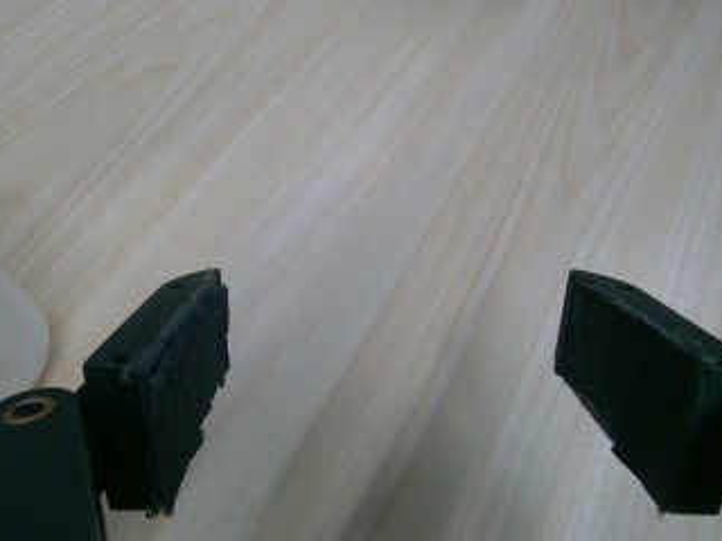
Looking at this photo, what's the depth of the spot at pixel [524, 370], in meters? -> Roughly 0.145 meters from the viewpoint.
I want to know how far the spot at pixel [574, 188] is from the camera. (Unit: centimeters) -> 17.7 centimeters.
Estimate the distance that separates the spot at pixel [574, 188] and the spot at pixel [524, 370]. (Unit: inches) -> approx 2.9 inches
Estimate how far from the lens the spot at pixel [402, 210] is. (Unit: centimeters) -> Close to 17.2 centimeters.
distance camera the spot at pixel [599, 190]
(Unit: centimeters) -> The depth is 17.6 centimeters.
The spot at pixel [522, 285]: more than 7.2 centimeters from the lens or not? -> yes
